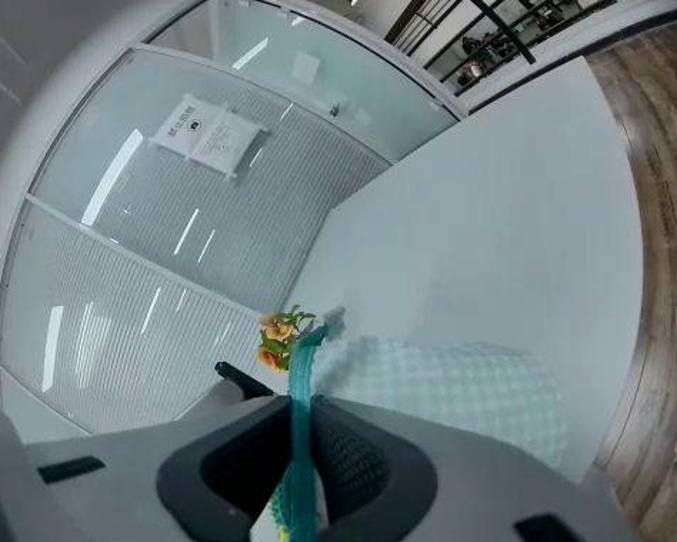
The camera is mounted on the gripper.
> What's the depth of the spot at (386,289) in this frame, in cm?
36.5 cm from the camera.
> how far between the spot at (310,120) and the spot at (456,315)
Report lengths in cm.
Around 124.8 cm.
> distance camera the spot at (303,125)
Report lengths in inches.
Somewhere near 41.6 in.
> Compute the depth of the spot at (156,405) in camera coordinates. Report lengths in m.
Close to 0.706 m.
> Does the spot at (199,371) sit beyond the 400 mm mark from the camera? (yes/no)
yes
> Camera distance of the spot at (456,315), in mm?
Estimated at 226 mm.
